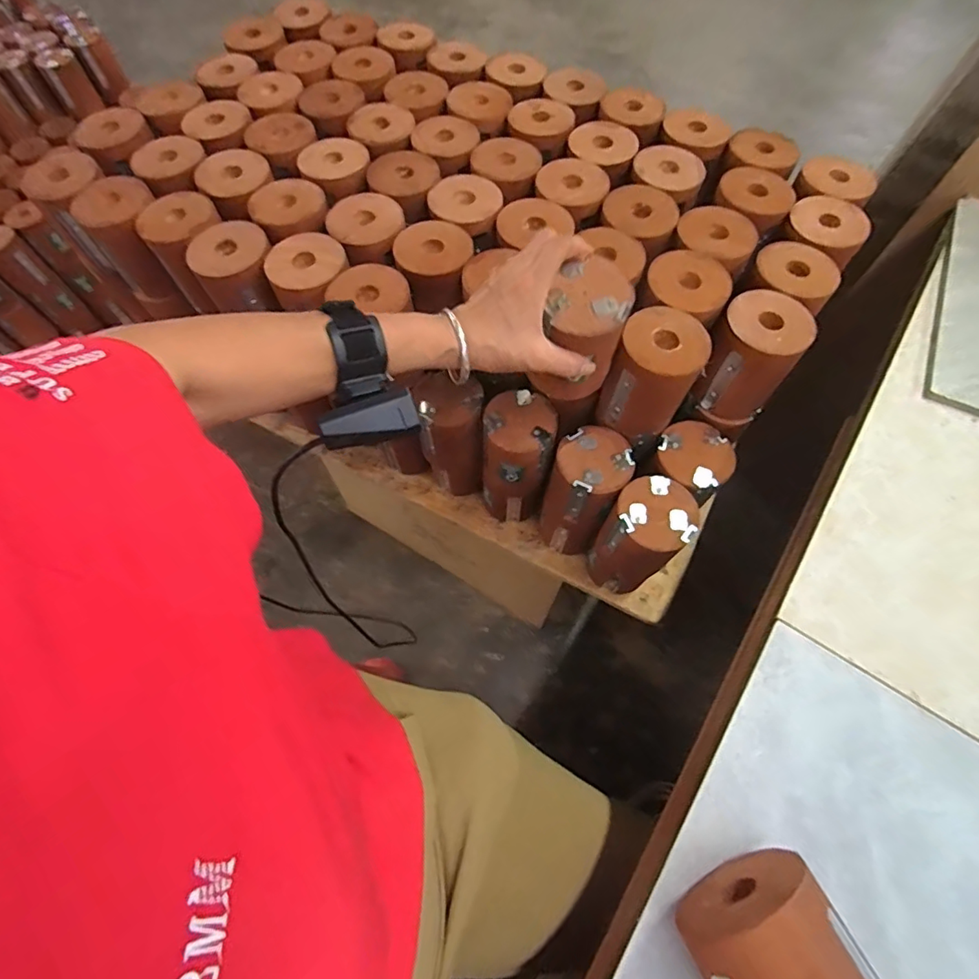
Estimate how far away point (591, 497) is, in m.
0.576
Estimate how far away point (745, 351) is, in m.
0.477
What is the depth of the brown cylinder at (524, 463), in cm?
63.3
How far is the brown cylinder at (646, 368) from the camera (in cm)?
51.2
